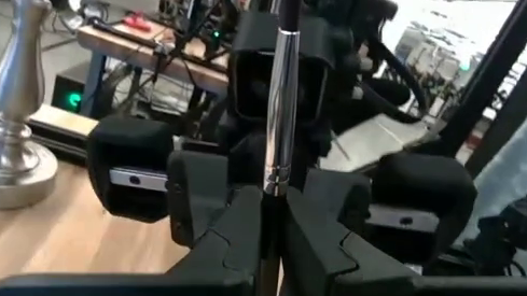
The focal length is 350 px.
In camera coordinates, the silver ferrule located at 281,104 has a depth of 93 mm.
The maximum extent of the silver ferrule located at 281,104 is roughly 44 mm.
